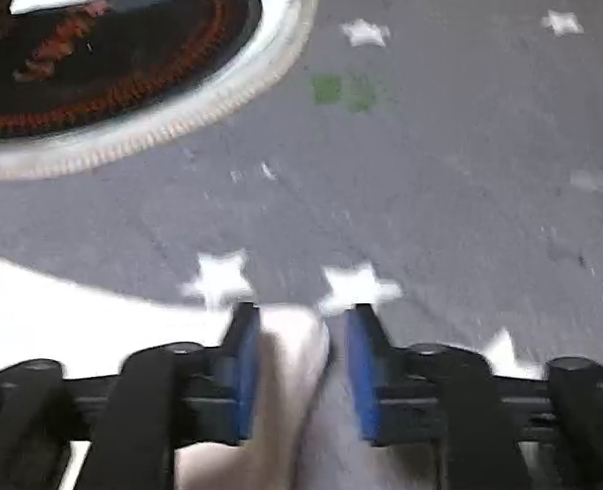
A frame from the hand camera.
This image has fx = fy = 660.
Measured point to point, the surface at (240, 484) and the surface at (46, 177) are 175 millimetres apart.
Taking depth into account, the surface at (556, 7) and the surface at (432, 260) are 221 millimetres apart.
Seen from the camera, the surface at (240, 484) lies at a depth of 152 millimetres.
The surface at (556, 7) sits 353 millimetres from the camera.
The straight-line distance between the surface at (306, 412) and the surface at (248, 271) is 60 millimetres.
The depth of the surface at (432, 260) is 225 millimetres.
The surface at (49, 309) sits 207 millimetres from the camera.
